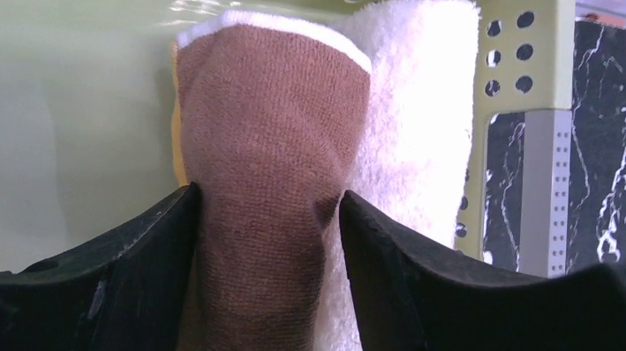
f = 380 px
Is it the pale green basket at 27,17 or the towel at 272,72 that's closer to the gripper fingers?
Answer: The towel.
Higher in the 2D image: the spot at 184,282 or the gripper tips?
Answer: The gripper tips.
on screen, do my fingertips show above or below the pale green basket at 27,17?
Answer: Below.
